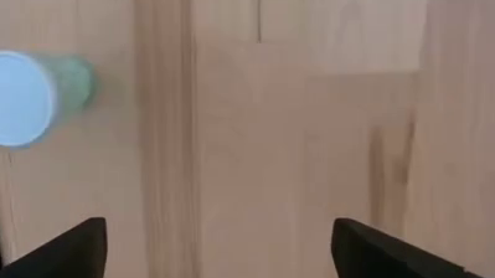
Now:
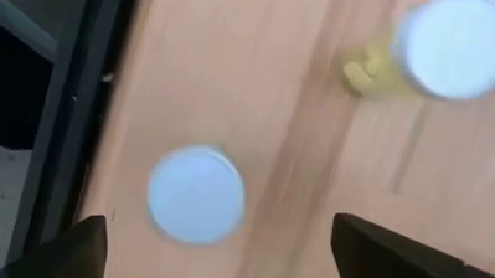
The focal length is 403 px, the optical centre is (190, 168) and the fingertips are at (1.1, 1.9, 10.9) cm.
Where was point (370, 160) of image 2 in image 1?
[223, 16]
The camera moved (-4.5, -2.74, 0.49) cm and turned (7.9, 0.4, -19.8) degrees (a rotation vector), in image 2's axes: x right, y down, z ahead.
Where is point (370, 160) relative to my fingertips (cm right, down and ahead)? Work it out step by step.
In image 1: (223, 16)
Lens distortion: small
Corrected for the turn = (223, 16) rotated by (-7.9, -0.4, 19.8) degrees = (257, 94)
Parallax in x = 257 − 370 = -113 px
Pixels from centre = 257 − 190 = 67 px
Depth = (focal length × move right − pixels from centre × move ahead) / parallax = (403 × (-4.5) − 67 × 0.49) / (-113) = (-1813.5 − 32.83) / (-113) = -1846.33 / (-113) = 16.3 cm
Right of the camera = (x − centre x) × depth / focal length = (370 − 190) × 16.3 / 403 = 7.3 cm
Down from the camera = (y − centre y) × depth / focal length = (160 − 168) × 16.3 / 403 = -0.3 cm
From the fingertips = (right, down, depth) − fingertips = (7.3, -0.3, 16.3) − (1.1, 1.9, 10.9) = (6.2, -2.2, 5.4) cm
Would closing now pinch that exact spot? no
